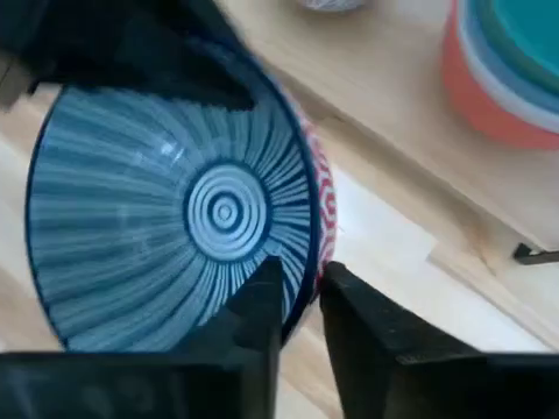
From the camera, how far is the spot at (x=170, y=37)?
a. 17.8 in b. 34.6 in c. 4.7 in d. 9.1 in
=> c
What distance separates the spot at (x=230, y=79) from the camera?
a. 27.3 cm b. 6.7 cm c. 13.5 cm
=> c
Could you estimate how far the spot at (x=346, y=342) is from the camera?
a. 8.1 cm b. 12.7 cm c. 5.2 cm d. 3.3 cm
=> a
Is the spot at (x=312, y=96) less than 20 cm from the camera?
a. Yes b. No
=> b
